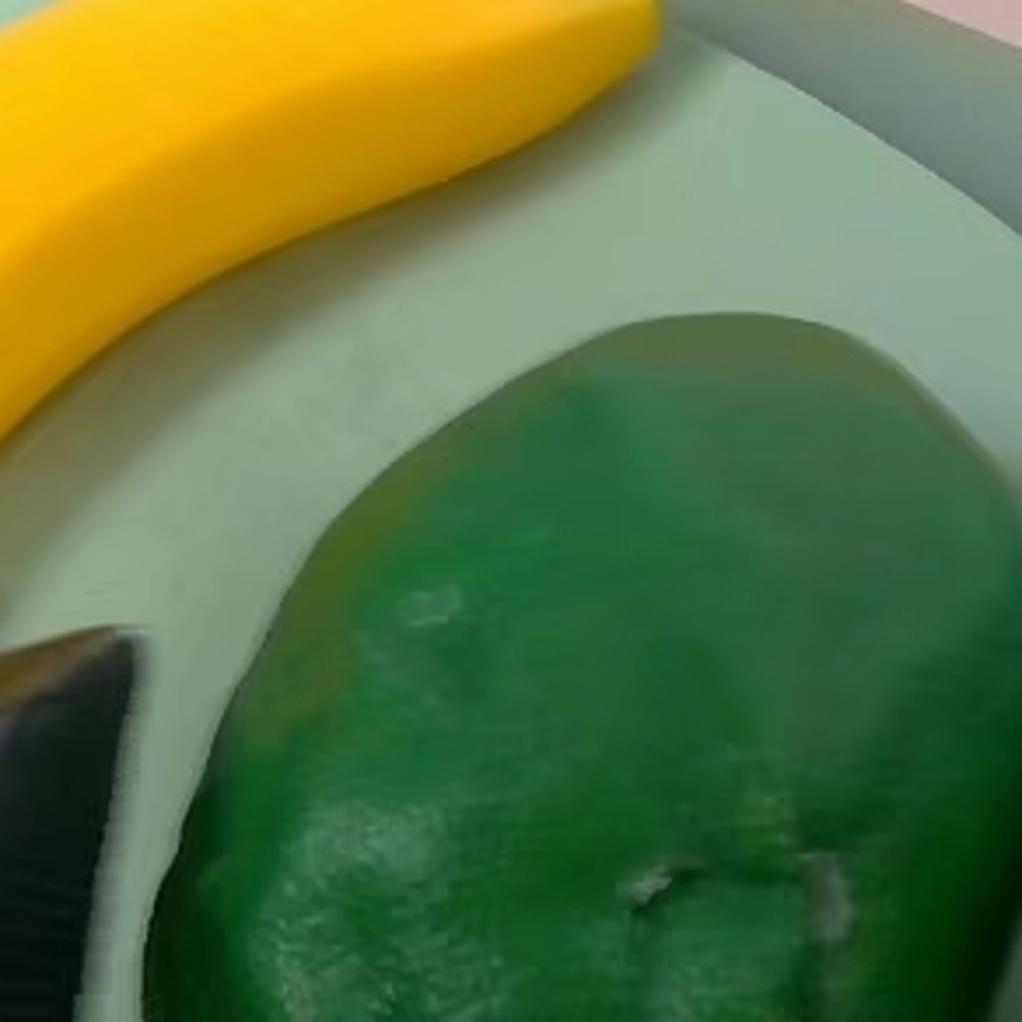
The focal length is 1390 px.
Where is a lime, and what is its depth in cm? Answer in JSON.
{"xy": [642, 855], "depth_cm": 7.4}
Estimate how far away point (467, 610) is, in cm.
8.2
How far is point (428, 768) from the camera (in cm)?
7.7
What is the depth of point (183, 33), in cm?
15.1
